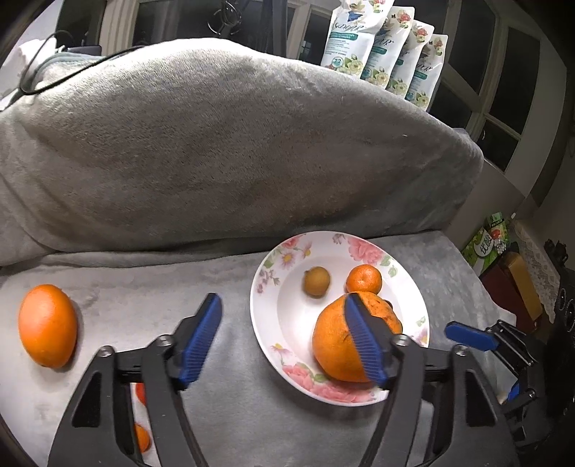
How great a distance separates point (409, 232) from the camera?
0.324 m

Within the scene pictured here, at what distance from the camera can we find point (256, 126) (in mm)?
139

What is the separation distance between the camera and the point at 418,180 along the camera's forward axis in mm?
252

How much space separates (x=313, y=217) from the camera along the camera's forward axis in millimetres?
231

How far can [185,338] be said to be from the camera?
76 mm

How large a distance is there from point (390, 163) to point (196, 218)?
0.205m

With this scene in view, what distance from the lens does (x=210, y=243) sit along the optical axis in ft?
0.717

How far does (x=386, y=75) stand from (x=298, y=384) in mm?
468

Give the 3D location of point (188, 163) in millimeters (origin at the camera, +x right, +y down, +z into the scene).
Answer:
(-68, -54, 141)

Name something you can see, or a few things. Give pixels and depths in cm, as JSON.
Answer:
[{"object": "big orange", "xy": [334, 348], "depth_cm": 13.2}, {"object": "plate", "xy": [266, 323], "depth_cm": 16.1}]

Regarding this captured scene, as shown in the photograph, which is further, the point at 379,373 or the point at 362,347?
the point at 362,347

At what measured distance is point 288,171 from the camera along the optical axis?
6.86 inches

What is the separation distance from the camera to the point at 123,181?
0.432 ft

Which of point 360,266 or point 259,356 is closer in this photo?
point 259,356

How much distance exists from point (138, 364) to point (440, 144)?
350mm

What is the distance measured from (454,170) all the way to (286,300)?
1.051 ft

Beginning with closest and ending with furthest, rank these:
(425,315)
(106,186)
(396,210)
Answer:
(106,186) < (425,315) < (396,210)

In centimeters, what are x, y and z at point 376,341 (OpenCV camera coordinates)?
(3.7, 4.1, 7.5)
